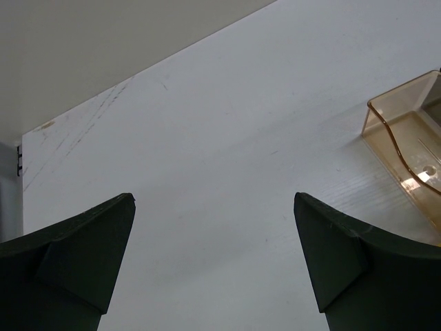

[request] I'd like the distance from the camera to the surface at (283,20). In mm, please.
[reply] 453
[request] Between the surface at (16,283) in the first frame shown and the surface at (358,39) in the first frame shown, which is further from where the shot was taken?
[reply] surface at (358,39) in the first frame shown
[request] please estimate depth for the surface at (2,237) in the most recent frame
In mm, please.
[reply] 502
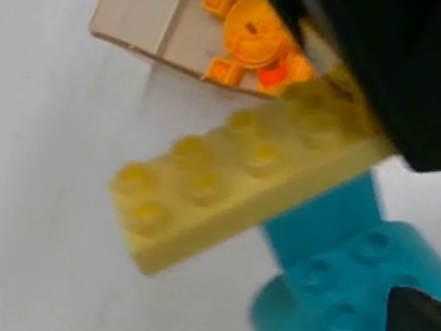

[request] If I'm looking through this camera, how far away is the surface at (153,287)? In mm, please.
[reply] 418
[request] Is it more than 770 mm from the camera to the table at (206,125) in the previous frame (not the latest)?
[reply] no
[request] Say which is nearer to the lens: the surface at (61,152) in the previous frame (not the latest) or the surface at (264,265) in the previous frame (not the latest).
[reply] surface at (264,265) in the previous frame (not the latest)
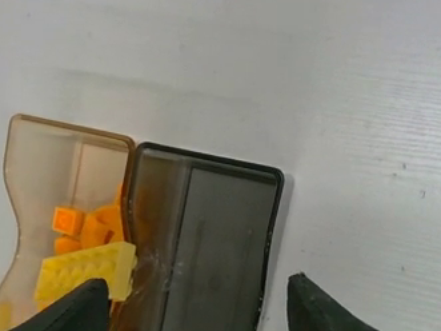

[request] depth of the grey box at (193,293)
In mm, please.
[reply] 336
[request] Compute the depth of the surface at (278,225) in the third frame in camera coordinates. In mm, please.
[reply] 321
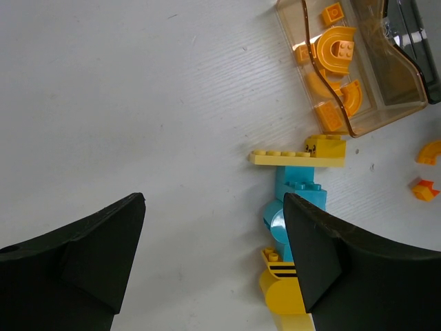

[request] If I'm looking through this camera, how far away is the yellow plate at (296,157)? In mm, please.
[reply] 275
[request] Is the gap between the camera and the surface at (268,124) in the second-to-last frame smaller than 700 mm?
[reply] yes
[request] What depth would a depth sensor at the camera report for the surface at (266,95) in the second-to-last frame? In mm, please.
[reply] 326
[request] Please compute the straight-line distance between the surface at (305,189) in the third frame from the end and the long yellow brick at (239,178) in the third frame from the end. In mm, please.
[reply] 16
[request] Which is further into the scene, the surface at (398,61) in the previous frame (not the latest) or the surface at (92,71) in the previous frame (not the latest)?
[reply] surface at (92,71) in the previous frame (not the latest)
